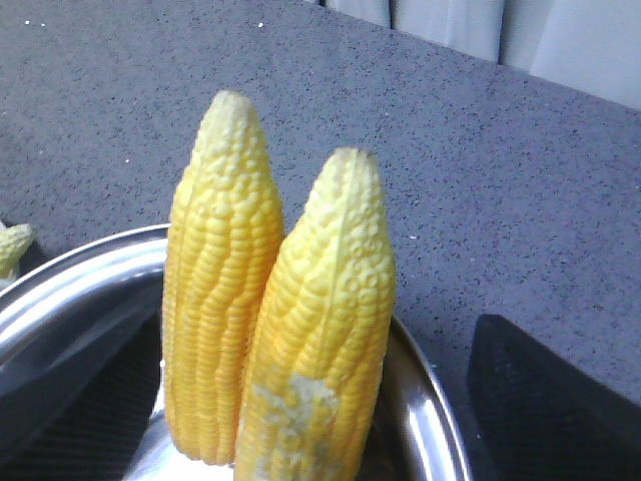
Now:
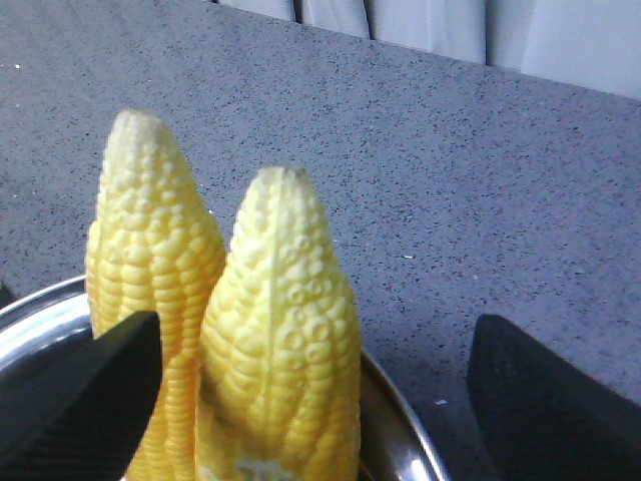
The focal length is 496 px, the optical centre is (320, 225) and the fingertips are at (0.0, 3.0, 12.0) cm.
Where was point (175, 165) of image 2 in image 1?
[258, 140]
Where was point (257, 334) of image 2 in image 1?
[324, 278]
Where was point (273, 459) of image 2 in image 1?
[321, 379]
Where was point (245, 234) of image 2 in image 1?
[322, 200]
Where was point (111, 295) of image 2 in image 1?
[195, 241]
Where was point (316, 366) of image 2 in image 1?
[365, 306]
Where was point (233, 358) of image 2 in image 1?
[301, 295]
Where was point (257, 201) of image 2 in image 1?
[335, 174]
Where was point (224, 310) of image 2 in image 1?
[297, 258]
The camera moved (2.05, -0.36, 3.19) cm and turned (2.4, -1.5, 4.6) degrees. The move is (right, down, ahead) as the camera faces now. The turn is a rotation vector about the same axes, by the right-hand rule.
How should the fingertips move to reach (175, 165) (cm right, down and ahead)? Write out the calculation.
Same point in image 1: (258, 140)
Lens distortion: small
Corrected for the turn = (258, 140) rotated by (-2.4, 1.5, -4.6) degrees = (266, 166)
Disparity in x = 266 - 175 = 91 px
Pixels from centre = 266 - 320 = -54 px
Depth = (focal length * move right - pixels from centre * move ahead) / disparity = (496 * 2.05 - (-54) * 3.19) / 91 = (1016.8 - (-172.26)) / 91 = 1189.06 / 91 = 13.1 cm
Right of the camera = (x - centre x) * depth / focal length = (175 - 320) * 13.1 / 496 = -3.8 cm
Down from the camera = (y - centre y) * depth / focal length = (165 - 225) * 13.1 / 496 = -1.6 cm
From the fingertips = (right, down, depth) - fingertips = (-3.8, -1.6, 13.1) - (0.0, 3.0, 12.0) = (-3.8, -4.6, 1.1) cm
Between the fingers? no
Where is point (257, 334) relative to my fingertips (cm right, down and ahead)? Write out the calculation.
Same point in image 1: (324, 278)
Lens distortion: small
Corrected for the turn = (324, 278) rotated by (-2.4, 1.5, -4.6) degrees = (342, 298)
Disparity in x = 342 - 257 = 85 px
Pixels from centre = 342 - 320 = 22 px
Depth = (focal length * move right - pixels from centre * move ahead) / disparity = (496 * 2.05 - 22 * 3.19) / 85 = (1016.8 - 70.18) / 85 = 946.62 / 85 = 11.1 cm
Right of the camera = (x - centre x) * depth / focal length = (257 - 320) * 11.1 / 496 = -1.4 cm
Down from the camera = (y - centre y) * depth / focal length = (334 - 225) * 11.1 / 496 = 2.4 cm
From the fingertips = (right, down, depth) - fingertips = (-1.4, 2.4, 11.1) - (0.0, 3.0, 12.0) = (-1.4, -0.6, -0.9) cm
Between the fingers? yes
